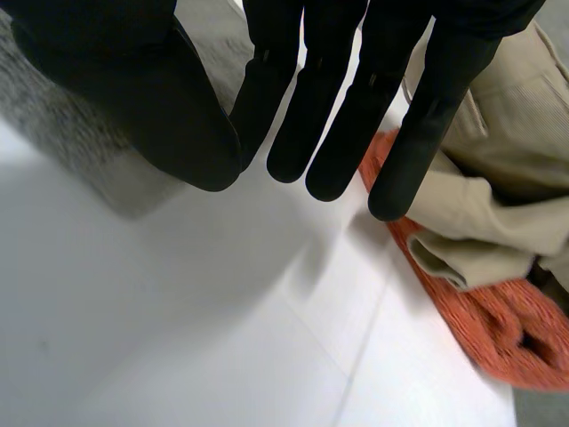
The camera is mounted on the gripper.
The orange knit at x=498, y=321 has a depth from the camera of 216mm.
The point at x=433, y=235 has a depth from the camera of 184mm.
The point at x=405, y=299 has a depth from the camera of 209mm.
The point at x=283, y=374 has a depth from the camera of 126mm.
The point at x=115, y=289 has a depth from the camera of 103mm.
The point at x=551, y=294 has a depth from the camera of 206mm.
